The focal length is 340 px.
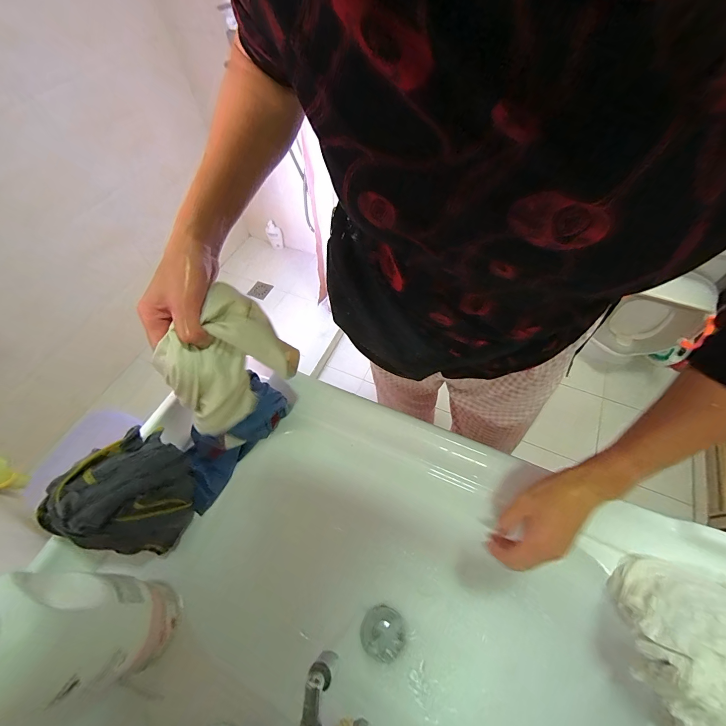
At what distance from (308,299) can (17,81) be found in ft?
3.881

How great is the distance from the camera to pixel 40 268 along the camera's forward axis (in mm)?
1171

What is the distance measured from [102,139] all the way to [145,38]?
473mm

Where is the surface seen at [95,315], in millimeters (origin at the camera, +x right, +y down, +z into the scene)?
(-1107, -196, 1402)

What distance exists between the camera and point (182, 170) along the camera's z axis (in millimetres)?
1617

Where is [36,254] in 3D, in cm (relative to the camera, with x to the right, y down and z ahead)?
(-110.6, -36.7, 114.9)

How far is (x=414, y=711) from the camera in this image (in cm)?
43.3

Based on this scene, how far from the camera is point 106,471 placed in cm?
39.6

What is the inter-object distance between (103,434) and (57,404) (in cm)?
28.2

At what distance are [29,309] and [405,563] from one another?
4.841 feet

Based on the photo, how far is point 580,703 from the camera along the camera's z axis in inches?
15.03

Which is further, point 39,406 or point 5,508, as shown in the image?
point 39,406

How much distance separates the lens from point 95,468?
15.77 inches

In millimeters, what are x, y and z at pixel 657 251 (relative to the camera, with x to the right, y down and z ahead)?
(149, -56, 171)

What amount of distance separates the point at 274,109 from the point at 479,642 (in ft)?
2.309

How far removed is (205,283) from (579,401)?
57.91 inches

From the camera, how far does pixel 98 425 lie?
3.928ft

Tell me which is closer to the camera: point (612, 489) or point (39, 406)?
point (612, 489)

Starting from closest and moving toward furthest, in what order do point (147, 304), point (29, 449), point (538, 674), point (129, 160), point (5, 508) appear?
point (147, 304), point (538, 674), point (5, 508), point (29, 449), point (129, 160)

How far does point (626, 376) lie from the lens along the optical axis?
132.7 centimetres

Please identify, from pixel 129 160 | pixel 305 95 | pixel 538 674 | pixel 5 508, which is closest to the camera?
pixel 305 95

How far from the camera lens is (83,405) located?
54.26 inches

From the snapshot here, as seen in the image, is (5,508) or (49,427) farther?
(49,427)
